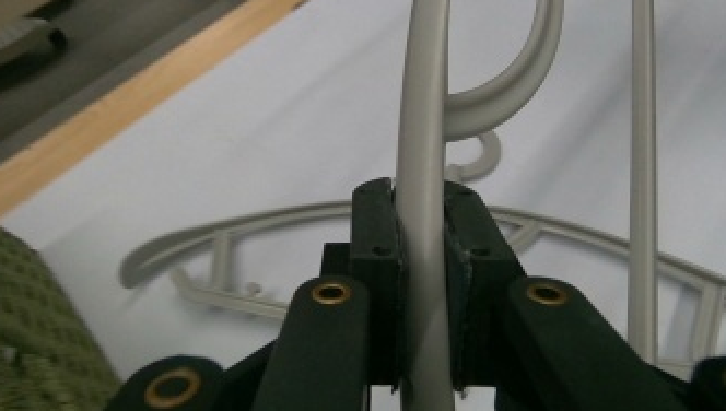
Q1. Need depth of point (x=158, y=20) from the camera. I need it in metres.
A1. 1.62 metres

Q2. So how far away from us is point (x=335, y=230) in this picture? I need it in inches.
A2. 13 inches

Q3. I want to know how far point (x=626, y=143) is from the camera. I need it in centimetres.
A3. 34 centimetres

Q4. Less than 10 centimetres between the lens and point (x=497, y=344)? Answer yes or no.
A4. yes

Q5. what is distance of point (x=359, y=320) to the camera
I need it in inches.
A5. 3 inches

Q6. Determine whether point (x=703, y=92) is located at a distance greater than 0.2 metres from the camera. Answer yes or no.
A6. yes

